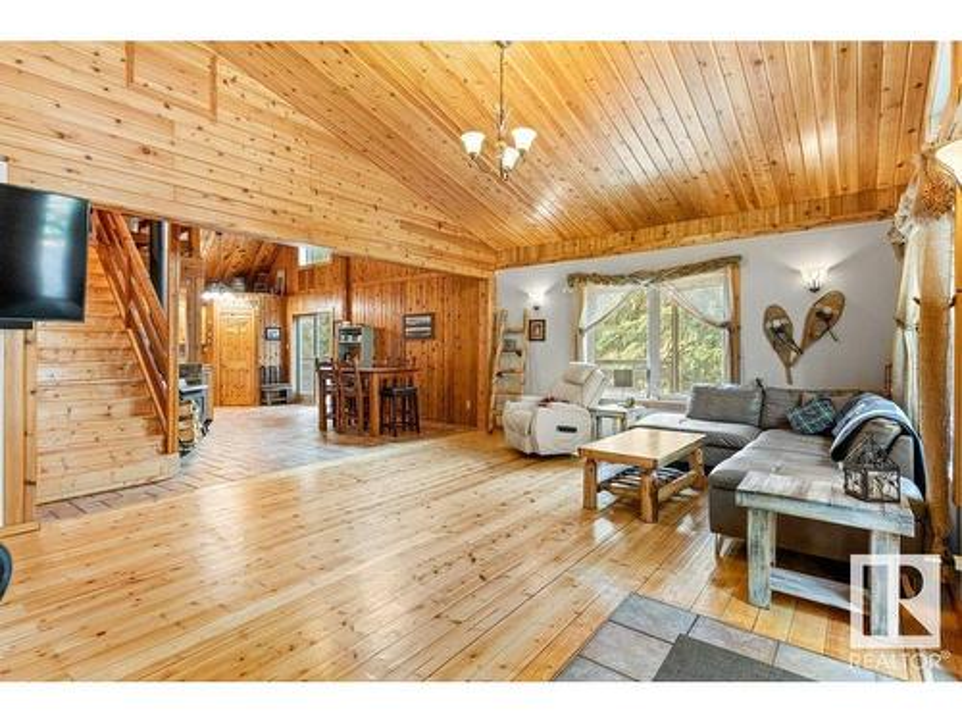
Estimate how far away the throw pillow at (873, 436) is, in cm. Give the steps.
Edge pixels: (844, 458), (901, 427)
Physical span ≈ 37.6 cm
Apparent span = √((901 − 844)² + (458 − 427)²) = 65 px
Focal length ≈ 470 px
Distance = focal length × physical span / apparent span = 470 × 37.6 / 65 = 271.9 cm
